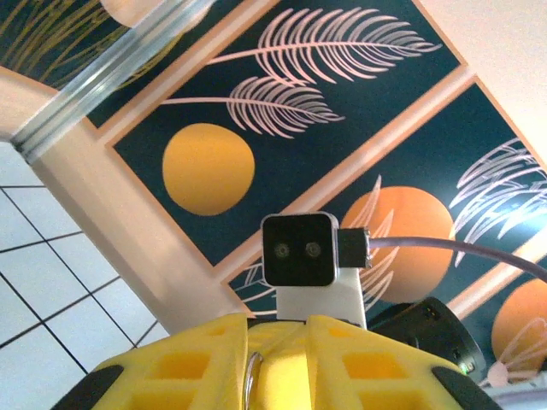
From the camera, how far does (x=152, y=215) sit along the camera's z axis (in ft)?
2.174

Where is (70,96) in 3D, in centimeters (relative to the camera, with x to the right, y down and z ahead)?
(-37.1, -20.3, 61.8)

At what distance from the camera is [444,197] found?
648 mm

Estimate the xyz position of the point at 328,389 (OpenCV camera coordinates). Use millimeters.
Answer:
(11, 34, 62)

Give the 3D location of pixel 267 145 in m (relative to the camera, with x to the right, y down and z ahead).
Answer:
(-0.008, -0.117, 0.648)

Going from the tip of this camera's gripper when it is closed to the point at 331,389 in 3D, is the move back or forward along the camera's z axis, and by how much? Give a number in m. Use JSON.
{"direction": "back", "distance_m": 0.034}

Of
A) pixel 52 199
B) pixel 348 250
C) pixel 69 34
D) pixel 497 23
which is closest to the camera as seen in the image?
pixel 348 250

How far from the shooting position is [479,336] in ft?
2.191

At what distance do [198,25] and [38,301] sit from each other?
0.531m

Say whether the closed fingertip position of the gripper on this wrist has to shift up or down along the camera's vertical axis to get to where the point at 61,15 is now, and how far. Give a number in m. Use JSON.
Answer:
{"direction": "up", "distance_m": 0.308}

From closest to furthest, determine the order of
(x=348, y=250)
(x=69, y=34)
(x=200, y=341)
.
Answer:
(x=200, y=341) < (x=348, y=250) < (x=69, y=34)

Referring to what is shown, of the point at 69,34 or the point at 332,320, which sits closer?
the point at 332,320

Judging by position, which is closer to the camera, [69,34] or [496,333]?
[69,34]

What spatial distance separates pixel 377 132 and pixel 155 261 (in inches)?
19.61

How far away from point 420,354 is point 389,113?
0.636 metres

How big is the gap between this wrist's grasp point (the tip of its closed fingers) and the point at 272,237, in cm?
10.1

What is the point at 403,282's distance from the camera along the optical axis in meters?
0.663

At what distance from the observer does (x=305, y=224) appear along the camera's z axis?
189 millimetres

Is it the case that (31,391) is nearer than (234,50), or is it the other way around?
(31,391)

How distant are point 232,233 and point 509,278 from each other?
1.812 feet

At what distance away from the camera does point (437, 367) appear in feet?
0.209

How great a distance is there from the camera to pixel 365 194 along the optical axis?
2.135 feet

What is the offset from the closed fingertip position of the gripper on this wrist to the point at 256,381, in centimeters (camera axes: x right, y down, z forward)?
(-0.6, 1.6, 0.4)

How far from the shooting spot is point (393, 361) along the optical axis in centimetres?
6.9

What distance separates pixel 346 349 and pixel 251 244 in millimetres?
597

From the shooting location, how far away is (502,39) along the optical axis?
62.3 centimetres

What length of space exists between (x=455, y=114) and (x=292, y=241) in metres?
0.591
